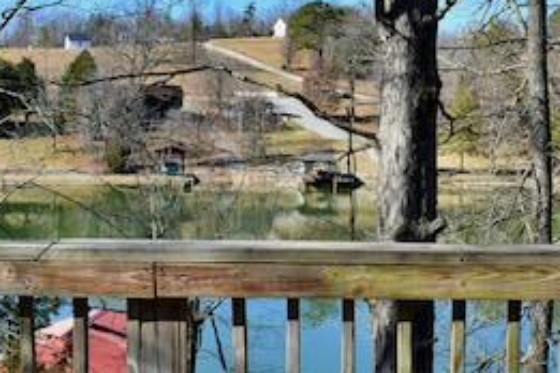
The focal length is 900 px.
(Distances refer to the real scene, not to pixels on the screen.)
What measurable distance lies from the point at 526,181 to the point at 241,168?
4140mm

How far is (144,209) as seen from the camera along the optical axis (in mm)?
12320

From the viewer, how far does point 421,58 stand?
3175 mm

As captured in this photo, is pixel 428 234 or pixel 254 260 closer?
pixel 254 260

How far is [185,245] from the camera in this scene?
5.64ft

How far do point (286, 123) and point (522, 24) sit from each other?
304 centimetres

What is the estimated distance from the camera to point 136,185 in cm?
1256

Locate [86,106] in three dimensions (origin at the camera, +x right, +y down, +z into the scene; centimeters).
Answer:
(-185, -78, 865)

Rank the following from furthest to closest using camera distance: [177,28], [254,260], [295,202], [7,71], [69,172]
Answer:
[295,202] > [7,71] > [177,28] > [69,172] > [254,260]

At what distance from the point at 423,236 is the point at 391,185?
0.71 ft

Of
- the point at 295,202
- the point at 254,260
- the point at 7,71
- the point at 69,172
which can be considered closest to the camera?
the point at 254,260

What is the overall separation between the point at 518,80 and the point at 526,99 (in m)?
1.15

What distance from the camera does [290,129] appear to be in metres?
11.0

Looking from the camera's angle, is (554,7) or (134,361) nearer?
(134,361)

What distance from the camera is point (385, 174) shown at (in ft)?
10.5

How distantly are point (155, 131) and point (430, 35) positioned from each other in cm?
875

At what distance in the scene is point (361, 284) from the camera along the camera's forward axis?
172 centimetres

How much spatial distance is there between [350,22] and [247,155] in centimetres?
407

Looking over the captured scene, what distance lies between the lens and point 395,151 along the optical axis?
3.20m

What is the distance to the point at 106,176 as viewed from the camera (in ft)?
37.4

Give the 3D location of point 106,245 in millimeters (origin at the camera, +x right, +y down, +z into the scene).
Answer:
(-329, 111, 1725)

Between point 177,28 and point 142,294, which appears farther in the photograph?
point 177,28

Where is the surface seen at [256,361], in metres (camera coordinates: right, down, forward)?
(-0.36, 2.73, 14.18)
